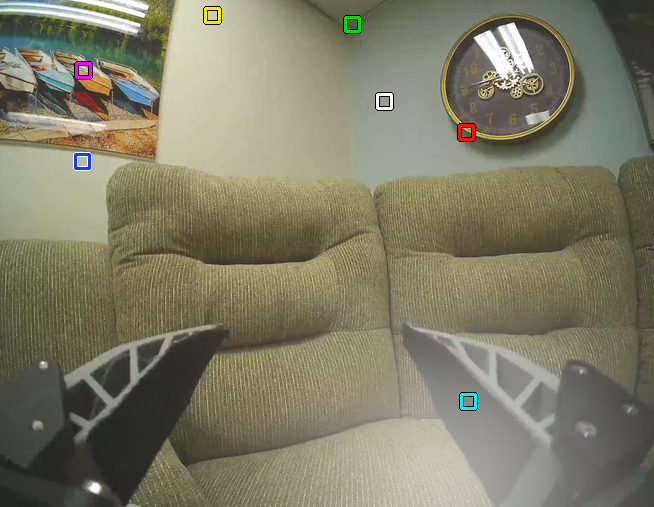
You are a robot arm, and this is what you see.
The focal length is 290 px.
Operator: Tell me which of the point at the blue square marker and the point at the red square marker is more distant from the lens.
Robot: It would be the point at the red square marker.
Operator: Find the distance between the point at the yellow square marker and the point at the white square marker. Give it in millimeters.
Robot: 995 millimetres
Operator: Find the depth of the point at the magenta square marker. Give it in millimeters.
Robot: Somewhere near 756 millimetres.
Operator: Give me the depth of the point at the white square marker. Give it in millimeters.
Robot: It's about 1588 millimetres away.
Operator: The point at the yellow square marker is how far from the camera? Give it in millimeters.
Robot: The depth is 1115 millimetres.
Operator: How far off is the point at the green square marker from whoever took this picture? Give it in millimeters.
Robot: Somewhere near 1763 millimetres.
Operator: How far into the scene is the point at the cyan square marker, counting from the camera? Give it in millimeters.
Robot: I'd estimate 78 millimetres.
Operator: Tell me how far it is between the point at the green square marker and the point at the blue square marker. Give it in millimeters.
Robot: Approximately 1868 millimetres.
